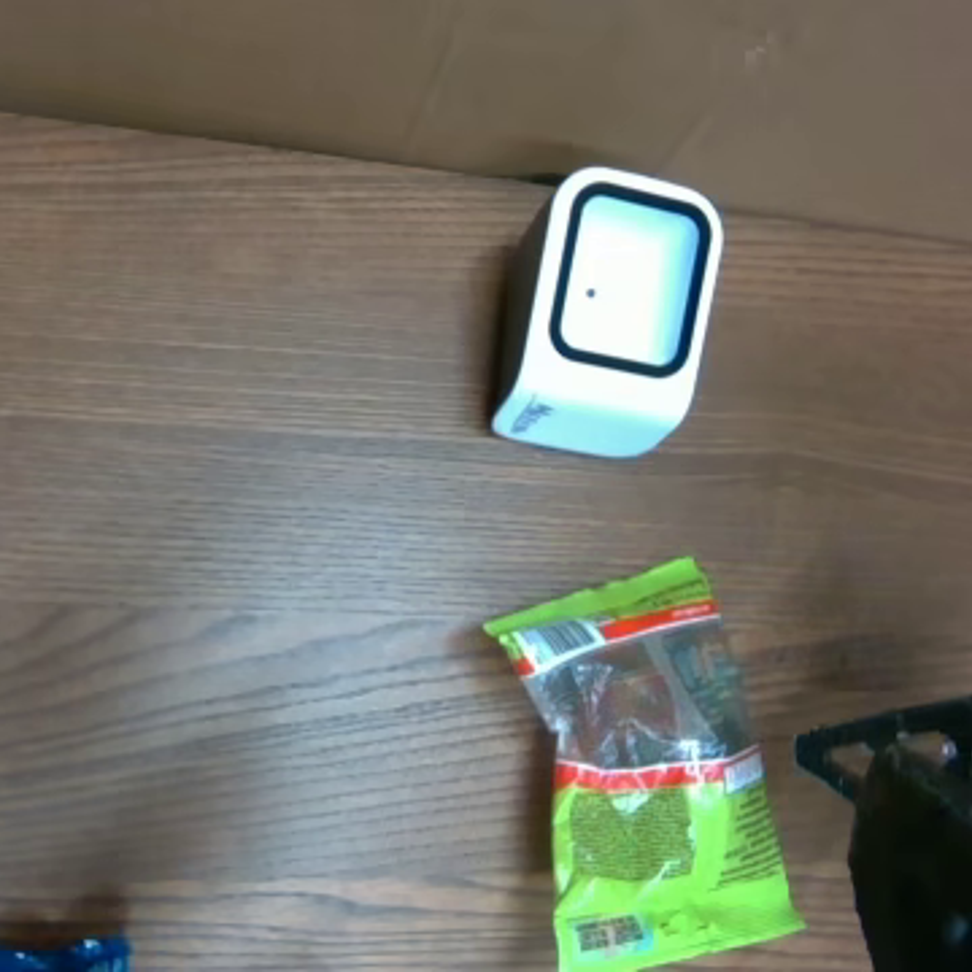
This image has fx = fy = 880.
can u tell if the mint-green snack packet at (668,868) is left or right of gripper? right
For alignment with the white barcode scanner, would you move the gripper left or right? right
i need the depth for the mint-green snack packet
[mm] 385 mm
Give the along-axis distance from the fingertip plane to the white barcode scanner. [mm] 351 mm
